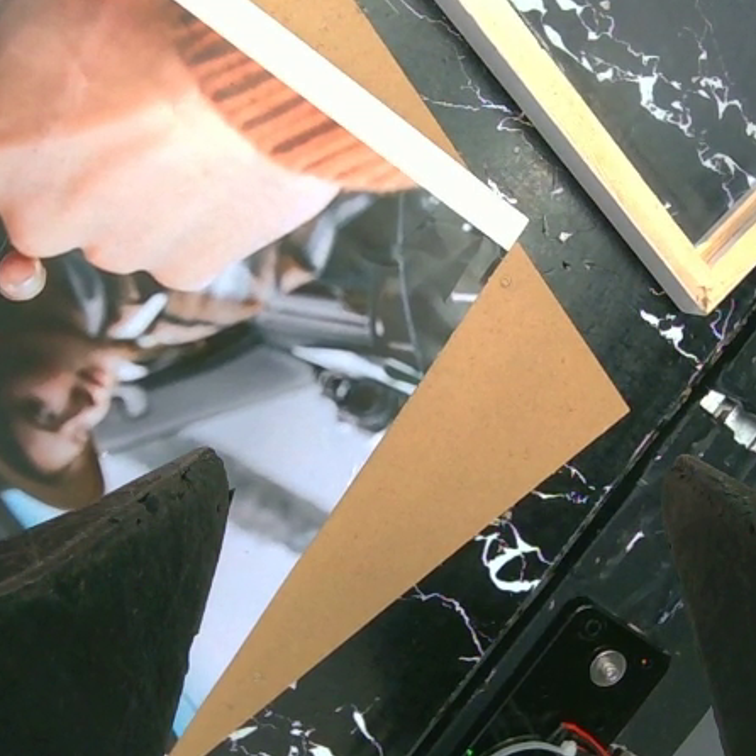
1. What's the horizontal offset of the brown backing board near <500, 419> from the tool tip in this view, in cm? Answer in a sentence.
The left-right offset of the brown backing board near <500, 419> with respect to the end effector is 2.3cm right.
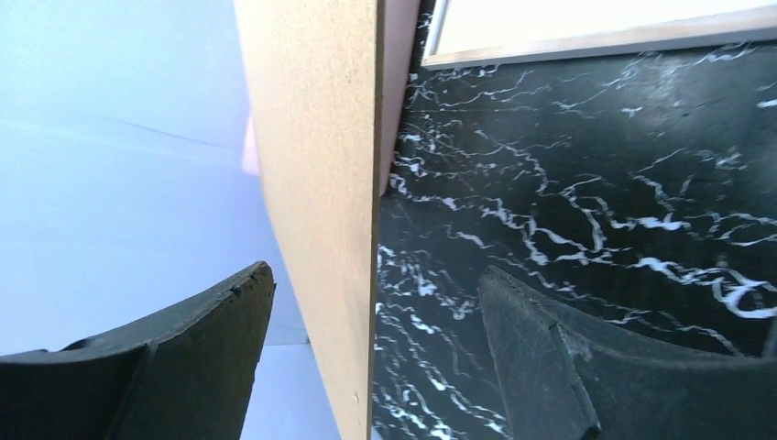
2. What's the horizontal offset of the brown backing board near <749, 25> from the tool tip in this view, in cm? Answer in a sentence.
The left-right offset of the brown backing board near <749, 25> with respect to the end effector is 25.6cm right.
